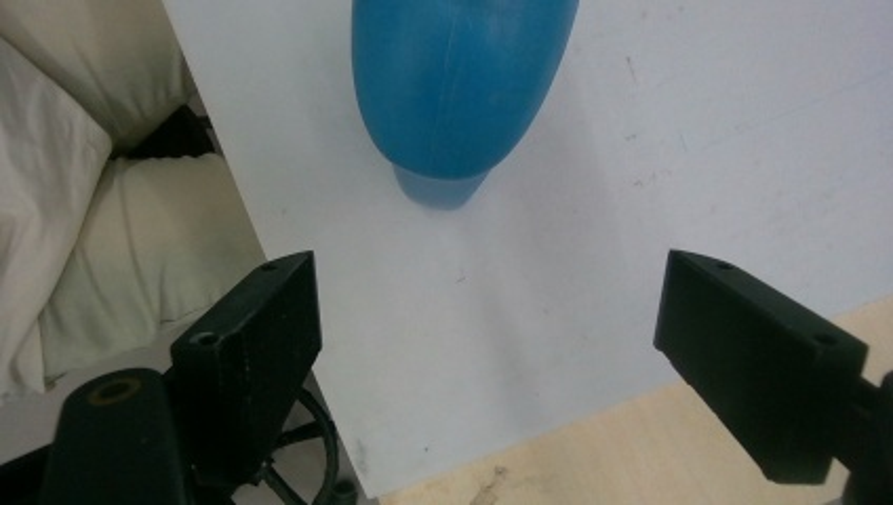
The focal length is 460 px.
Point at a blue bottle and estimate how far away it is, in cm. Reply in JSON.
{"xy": [458, 57], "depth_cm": 9.7}
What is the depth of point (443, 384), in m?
0.267
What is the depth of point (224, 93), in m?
0.261
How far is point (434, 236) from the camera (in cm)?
26.4
